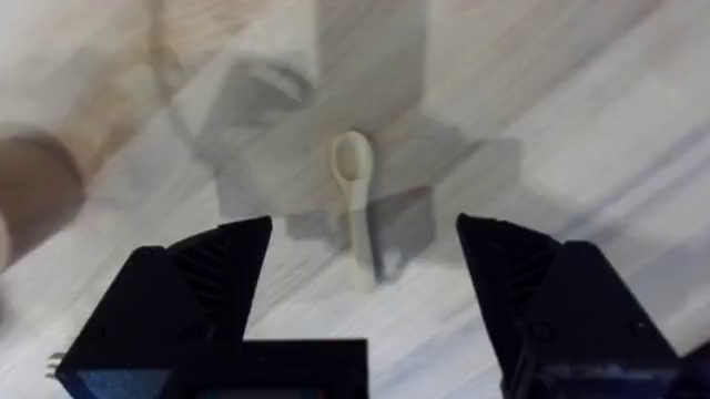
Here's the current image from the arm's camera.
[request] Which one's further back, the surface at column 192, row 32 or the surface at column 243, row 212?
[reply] the surface at column 243, row 212
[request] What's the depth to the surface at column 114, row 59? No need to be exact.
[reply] 211 millimetres
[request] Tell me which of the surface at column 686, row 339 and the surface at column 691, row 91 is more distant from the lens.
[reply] the surface at column 686, row 339
